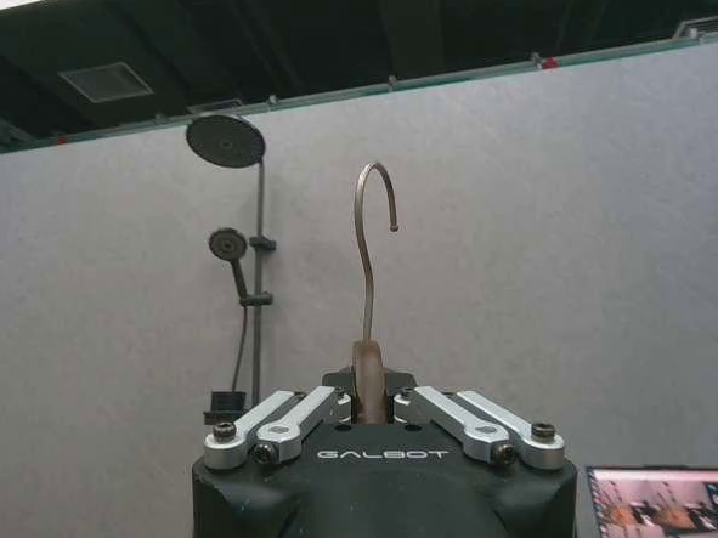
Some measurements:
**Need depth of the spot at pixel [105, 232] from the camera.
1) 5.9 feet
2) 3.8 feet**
1) 5.9 feet

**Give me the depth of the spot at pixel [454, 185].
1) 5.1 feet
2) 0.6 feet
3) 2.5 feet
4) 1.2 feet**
1) 5.1 feet

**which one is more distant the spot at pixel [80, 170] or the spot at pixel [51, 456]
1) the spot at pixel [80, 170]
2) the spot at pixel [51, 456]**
1) the spot at pixel [80, 170]

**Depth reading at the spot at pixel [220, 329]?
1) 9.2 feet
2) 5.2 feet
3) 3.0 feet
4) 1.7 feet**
2) 5.2 feet

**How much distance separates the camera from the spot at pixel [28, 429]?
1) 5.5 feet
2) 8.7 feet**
1) 5.5 feet

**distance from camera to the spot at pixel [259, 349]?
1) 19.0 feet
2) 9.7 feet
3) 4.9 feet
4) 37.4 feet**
3) 4.9 feet

